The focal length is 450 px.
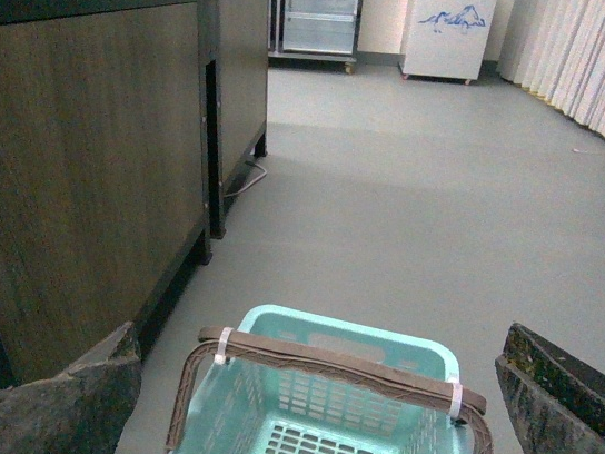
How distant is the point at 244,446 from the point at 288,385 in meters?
0.103

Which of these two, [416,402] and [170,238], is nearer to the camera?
[416,402]

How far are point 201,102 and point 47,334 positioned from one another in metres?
0.584

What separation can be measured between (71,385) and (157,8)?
0.686m

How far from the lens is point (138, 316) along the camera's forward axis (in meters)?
0.677

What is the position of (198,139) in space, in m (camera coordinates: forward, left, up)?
(0.893, 0.210, 0.176)

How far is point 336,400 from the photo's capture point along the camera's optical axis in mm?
635

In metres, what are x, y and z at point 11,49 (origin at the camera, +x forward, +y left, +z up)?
(0.355, 0.239, 0.146)

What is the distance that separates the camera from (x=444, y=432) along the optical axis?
0.477 m

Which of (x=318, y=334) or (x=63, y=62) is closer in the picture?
(x=63, y=62)

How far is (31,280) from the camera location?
1.328 feet

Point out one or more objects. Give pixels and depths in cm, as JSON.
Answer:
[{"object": "turquoise basket", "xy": [370, 334], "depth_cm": 60.8}, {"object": "dark wooden cabinet", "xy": [71, 169], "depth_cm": 46.2}]

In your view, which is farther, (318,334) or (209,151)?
(209,151)

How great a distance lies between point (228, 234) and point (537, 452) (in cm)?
113.0

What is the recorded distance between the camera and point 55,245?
439 millimetres

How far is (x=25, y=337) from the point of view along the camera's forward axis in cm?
39.8

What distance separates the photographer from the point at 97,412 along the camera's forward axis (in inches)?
3.07

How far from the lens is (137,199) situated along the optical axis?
63.7 cm
